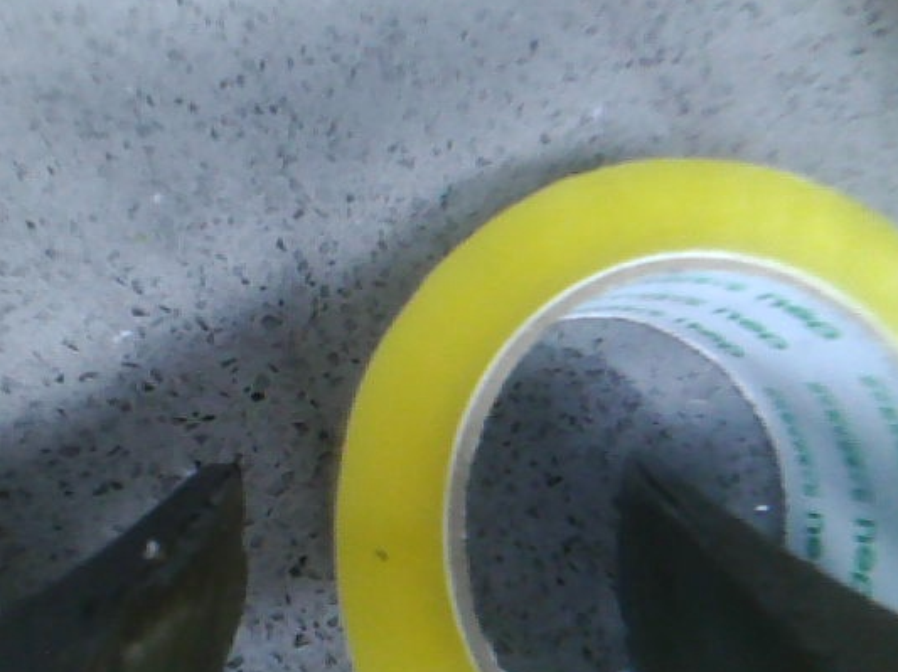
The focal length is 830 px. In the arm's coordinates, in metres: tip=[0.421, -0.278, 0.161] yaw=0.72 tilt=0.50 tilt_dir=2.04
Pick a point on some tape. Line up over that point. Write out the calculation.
Tape: pixel (828, 315)
Spot straight below the gripper: (427, 559)
Offset right in the image ~ 0.061 m
Offset up in the image ~ 0.038 m
Image right, in the arm's axes = (cos(yaw), sin(yaw)) = (cos(0.72), sin(0.72)) = (0.752, 0.659)
Image up, in the arm's axes = (-sin(yaw), cos(yaw)) = (-0.659, 0.752)
Move = offset right * image right + offset up * image up = 0.061 * (0.752, 0.659) + 0.038 * (-0.659, 0.752) = (0.021, 0.069) m
Target = tip + move = (0.421, -0.278) + (0.021, 0.069) = (0.442, -0.209) m
Length of the move = sqrt(0.021**2 + 0.069**2) = 0.072 m
Lined up before moving (within 0.02 m)? 0.072 >= 0.02, so no
